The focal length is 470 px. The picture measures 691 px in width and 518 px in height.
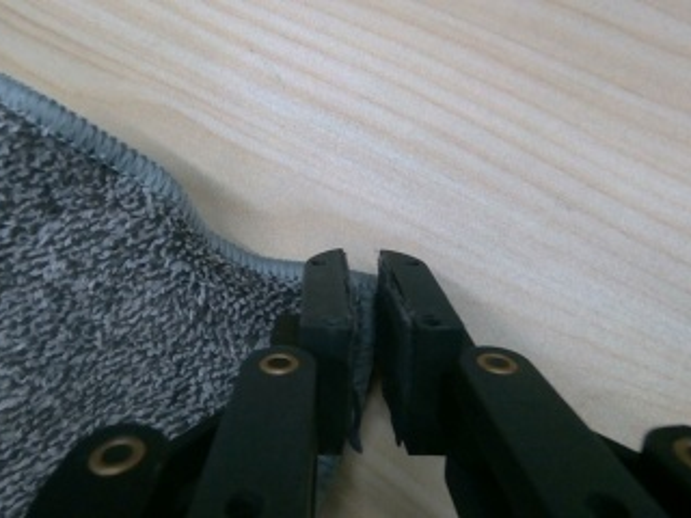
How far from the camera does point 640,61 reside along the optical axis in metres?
0.139

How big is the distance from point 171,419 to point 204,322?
2.3 centimetres

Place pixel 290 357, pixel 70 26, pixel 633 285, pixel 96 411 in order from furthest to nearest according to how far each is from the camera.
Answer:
pixel 70 26 → pixel 633 285 → pixel 96 411 → pixel 290 357

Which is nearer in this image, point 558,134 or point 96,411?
point 96,411

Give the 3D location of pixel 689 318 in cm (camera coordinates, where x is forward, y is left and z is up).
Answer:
(11.8, -8.4, -1.5)

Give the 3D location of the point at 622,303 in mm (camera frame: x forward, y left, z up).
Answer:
(120, -69, -11)

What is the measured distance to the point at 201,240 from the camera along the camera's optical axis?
102mm

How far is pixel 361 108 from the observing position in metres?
0.137

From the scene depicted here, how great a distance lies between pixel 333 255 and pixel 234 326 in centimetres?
2.8

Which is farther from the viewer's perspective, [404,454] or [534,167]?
[534,167]

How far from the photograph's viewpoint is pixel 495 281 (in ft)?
0.400

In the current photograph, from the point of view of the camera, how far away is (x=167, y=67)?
14.3cm

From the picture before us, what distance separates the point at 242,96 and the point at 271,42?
0.021m

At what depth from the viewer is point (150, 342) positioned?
103mm

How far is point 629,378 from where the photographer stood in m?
0.114

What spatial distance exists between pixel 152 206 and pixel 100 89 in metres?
0.071

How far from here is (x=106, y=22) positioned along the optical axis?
149mm

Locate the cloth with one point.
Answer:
(26, 324)
